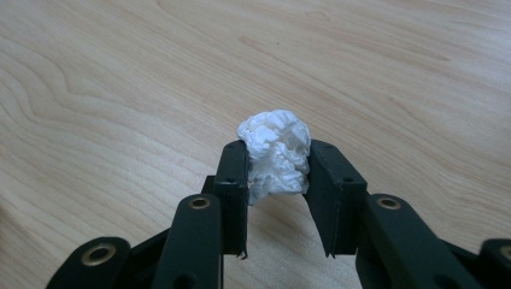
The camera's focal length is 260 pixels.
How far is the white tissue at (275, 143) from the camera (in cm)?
9.8
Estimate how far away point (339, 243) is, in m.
0.078
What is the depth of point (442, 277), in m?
0.048
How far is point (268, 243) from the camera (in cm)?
12.8
